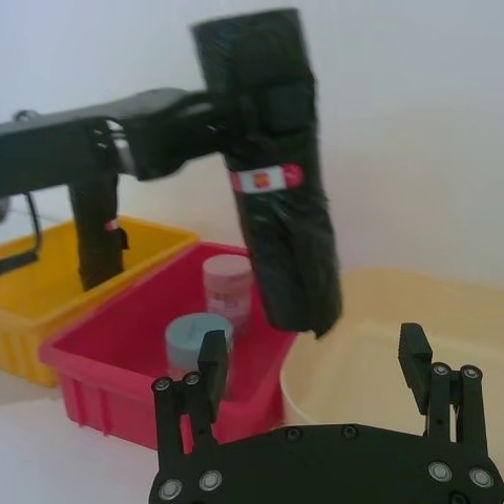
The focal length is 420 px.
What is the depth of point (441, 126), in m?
0.426
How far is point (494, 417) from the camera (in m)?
0.366
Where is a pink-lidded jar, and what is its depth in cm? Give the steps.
Position in the image: (228, 272)
Edge pixels: (206, 294), (251, 294)
Apparent span = 251 - 206 = 45 px
Actual span ≈ 4.5 cm
Distance = focal length × actual span / apparent span = 420 × 4.5 / 45 = 42.0 cm
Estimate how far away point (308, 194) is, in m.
0.196
